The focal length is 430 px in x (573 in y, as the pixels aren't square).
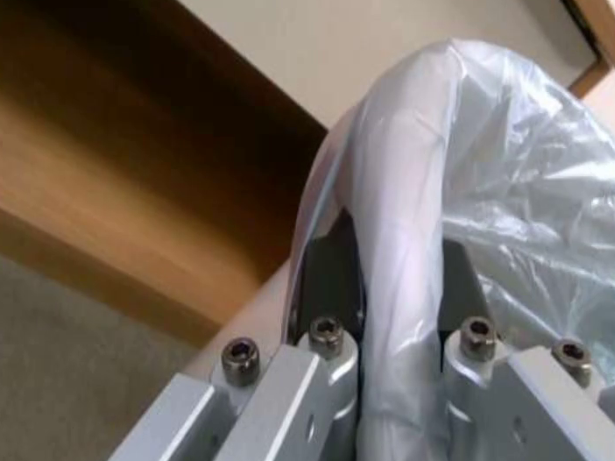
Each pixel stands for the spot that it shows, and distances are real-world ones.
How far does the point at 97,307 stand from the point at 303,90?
284 mm

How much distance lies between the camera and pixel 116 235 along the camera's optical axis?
0.41 metres

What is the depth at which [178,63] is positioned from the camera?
1.858 feet

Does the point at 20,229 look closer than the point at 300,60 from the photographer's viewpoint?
No

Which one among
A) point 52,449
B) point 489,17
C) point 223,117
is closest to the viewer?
point 489,17

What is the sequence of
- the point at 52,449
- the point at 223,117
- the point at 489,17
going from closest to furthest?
1. the point at 489,17
2. the point at 52,449
3. the point at 223,117

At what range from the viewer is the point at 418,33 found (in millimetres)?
257

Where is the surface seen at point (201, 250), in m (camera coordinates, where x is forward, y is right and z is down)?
(0.462, -0.111, 0.016)

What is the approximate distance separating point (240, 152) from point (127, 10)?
0.621 feet

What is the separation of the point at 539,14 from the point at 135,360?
413 millimetres

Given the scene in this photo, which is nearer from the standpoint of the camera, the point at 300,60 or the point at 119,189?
the point at 300,60

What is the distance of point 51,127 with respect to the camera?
1.358 feet

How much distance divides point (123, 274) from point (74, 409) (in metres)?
0.10

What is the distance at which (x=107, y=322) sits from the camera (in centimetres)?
43.8

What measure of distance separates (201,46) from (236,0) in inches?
14.28

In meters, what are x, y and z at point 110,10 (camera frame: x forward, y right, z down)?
(0.527, -0.234, -0.197)

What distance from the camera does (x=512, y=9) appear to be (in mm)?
243

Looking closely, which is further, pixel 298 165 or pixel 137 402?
pixel 298 165

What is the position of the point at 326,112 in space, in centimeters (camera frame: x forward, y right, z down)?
(29.6, 1.3, -6.1)

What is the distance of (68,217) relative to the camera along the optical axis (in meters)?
0.39

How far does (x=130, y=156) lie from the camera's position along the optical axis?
1.499 feet

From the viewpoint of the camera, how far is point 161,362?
0.46 metres

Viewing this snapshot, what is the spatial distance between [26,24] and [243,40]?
304mm
